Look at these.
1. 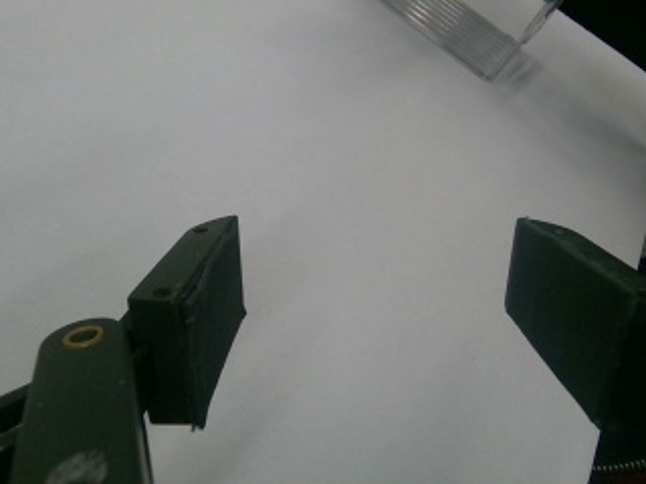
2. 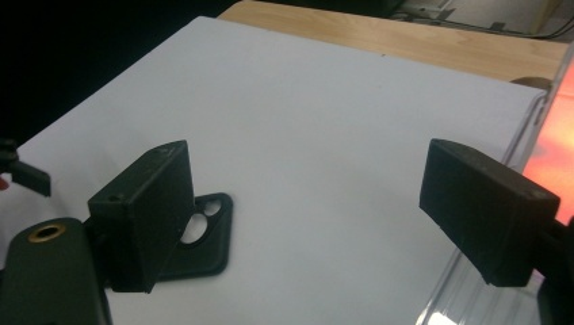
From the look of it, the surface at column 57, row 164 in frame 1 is 18.4 centimeters from the camera.
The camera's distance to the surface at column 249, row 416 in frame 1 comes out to 15.7 centimeters.
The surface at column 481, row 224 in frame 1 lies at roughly 25.2 centimeters from the camera.
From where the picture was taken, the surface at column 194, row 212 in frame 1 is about 19.4 centimeters away.
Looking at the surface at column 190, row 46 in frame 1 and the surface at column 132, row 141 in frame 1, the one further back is the surface at column 190, row 46 in frame 1.
